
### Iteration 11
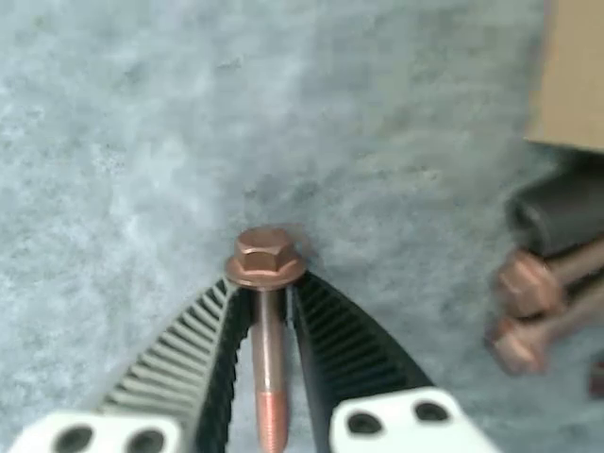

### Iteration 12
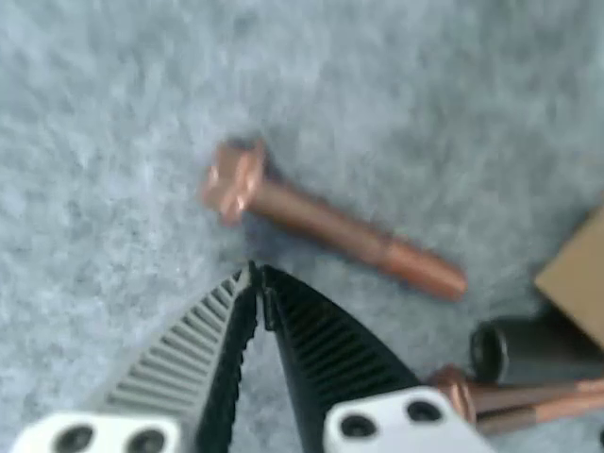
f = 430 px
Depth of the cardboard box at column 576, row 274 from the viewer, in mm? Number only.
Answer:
126
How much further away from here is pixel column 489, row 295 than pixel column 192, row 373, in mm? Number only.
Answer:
50
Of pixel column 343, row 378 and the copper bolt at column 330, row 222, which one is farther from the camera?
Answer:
copper bolt at column 330, row 222
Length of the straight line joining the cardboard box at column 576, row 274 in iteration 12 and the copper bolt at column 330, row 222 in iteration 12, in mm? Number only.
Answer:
75
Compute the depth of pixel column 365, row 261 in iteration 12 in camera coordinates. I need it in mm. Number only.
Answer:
126
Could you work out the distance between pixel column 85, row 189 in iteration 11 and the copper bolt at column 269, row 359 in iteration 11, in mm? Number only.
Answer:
72
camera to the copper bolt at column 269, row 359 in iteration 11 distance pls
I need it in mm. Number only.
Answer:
123
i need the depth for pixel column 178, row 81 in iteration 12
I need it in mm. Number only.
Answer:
107
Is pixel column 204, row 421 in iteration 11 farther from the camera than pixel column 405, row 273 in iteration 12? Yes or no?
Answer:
no
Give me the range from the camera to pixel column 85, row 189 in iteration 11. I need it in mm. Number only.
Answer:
122
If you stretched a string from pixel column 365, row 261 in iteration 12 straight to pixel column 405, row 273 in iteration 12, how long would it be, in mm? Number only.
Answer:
12
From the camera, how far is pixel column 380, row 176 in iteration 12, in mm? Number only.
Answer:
121
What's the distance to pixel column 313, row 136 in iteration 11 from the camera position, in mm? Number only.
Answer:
118
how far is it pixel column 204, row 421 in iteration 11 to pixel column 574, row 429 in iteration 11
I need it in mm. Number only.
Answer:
140
